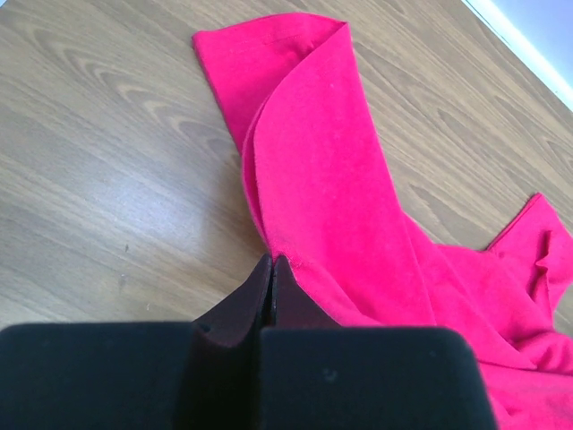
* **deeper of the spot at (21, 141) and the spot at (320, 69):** The spot at (320, 69)
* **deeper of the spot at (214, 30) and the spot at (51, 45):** The spot at (214, 30)
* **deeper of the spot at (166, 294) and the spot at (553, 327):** The spot at (553, 327)
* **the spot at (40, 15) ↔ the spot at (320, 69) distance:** 9 in
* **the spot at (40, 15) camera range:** 10 in
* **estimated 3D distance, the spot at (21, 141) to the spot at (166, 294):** 6 in
